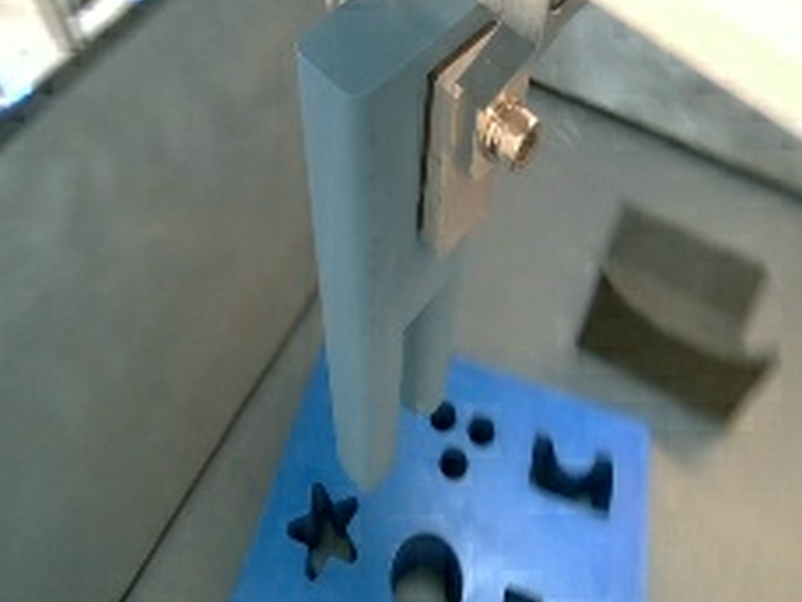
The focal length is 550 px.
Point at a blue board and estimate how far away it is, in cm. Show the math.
Location: (513, 516)
Edges: (253, 551), (646, 551)
Apparent size = 646 - 253 = 393 px
Physical size ≈ 23.7 cm
Depth = focal length × physical size / apparent size = 550 × 23.7 / 393 = 33.2 cm
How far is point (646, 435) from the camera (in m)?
0.361
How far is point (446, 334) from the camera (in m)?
0.219
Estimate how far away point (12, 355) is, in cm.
33.7
